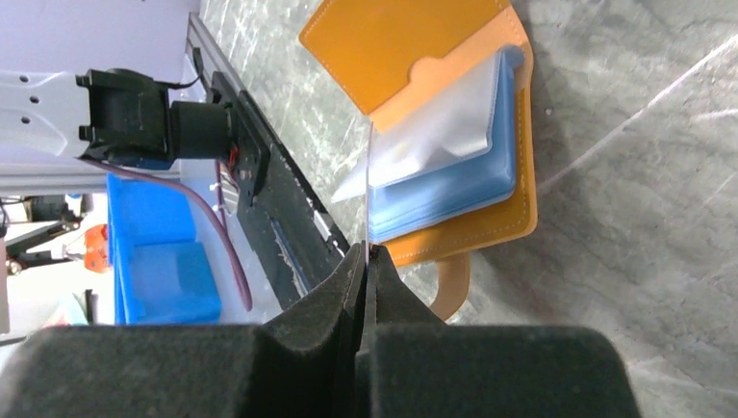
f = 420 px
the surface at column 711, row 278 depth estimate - 12.2 cm
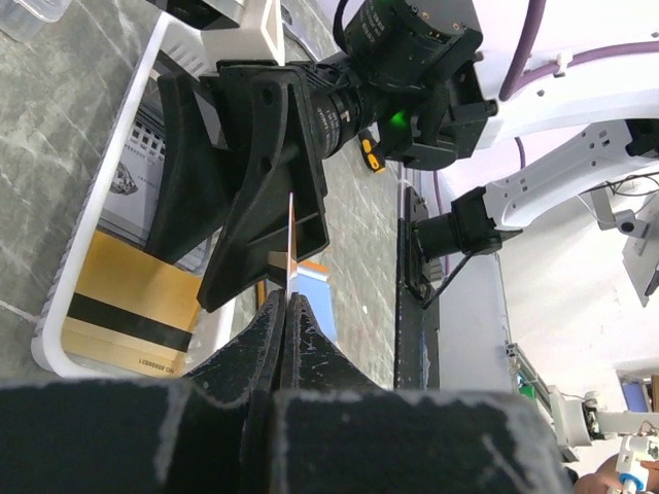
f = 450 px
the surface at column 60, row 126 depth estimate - 26.4 cm
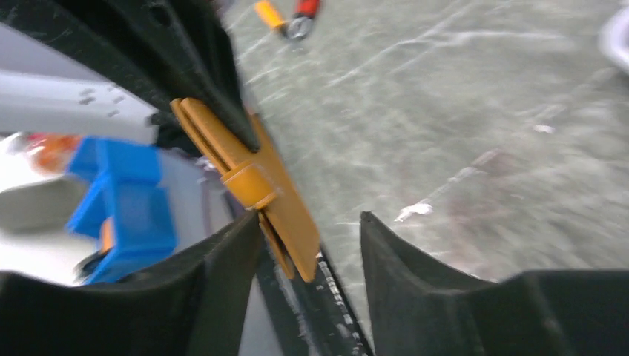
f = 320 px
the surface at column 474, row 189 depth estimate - 29.9 cm
